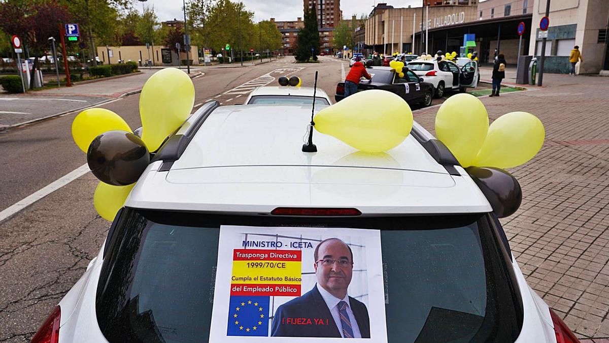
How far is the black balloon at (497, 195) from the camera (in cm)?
253.1
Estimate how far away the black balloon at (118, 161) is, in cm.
248.6
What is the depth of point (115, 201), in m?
3.270
